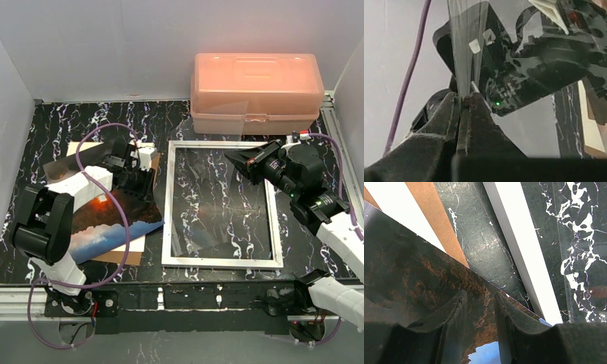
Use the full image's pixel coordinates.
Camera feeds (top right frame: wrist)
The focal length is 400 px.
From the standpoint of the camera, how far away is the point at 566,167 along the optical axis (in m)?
0.034

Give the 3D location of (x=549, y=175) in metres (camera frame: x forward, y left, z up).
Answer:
(0.034, -0.005, -0.007)

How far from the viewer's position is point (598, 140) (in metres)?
0.675

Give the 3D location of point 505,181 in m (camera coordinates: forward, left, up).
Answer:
(0.034, -0.002, -0.007)

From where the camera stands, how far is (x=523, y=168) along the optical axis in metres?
0.035

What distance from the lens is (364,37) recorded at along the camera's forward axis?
32.00 inches

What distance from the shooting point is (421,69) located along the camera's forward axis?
83.5 cm

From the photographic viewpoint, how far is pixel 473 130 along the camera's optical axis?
0.103 metres

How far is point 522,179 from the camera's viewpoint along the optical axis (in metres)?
0.034

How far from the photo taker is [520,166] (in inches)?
1.38

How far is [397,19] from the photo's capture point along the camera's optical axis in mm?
824

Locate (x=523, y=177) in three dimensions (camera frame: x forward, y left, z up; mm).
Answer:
(34, -3, -7)
